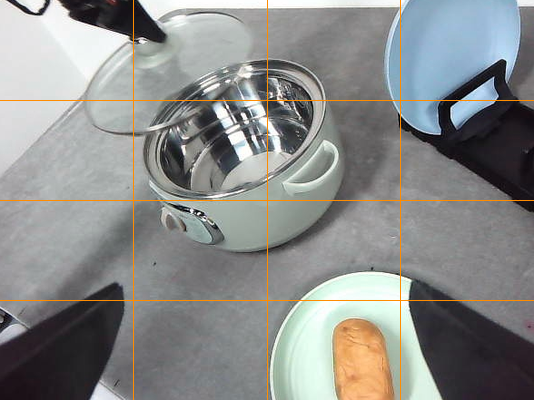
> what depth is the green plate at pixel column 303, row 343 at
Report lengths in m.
0.442
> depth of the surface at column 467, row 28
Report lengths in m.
0.516
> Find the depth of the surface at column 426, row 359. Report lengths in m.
0.103
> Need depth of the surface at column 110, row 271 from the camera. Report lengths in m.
0.598
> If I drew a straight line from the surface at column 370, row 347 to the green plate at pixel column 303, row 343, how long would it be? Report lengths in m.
0.089
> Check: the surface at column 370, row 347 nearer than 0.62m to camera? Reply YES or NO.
YES
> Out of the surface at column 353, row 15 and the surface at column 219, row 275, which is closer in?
surface at column 219, row 275
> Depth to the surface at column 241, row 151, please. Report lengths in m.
0.617
